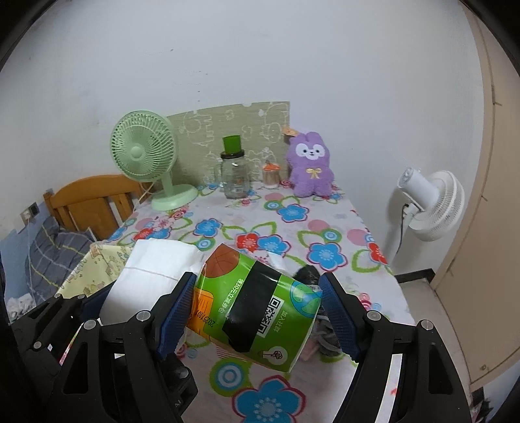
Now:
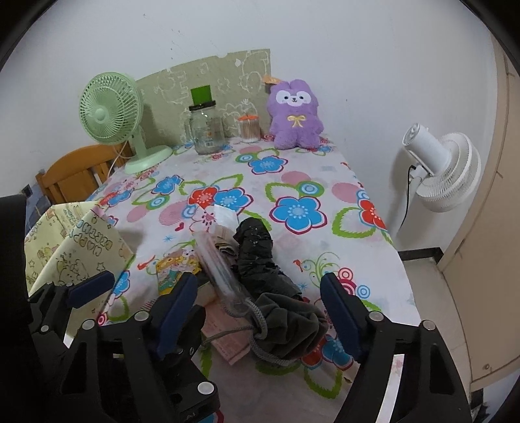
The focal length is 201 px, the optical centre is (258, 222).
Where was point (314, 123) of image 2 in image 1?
[328, 174]
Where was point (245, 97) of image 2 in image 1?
[266, 145]
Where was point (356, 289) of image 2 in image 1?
[372, 306]
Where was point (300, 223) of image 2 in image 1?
[329, 264]
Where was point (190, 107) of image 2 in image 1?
[222, 155]
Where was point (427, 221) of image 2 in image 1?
[419, 246]
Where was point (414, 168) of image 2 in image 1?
[407, 205]
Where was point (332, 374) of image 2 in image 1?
hidden
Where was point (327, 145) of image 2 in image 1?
[337, 192]
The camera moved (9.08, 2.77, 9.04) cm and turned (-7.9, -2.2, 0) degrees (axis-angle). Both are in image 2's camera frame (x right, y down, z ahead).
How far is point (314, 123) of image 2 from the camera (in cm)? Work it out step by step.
Same point in image 1: (328, 174)
Lens distortion: too large to triangulate
Depth ≈ 44.5 cm
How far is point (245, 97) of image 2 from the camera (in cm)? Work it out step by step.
Same point in image 1: (266, 145)
Lens distortion: too large to triangulate
Depth ≈ 52.5 cm
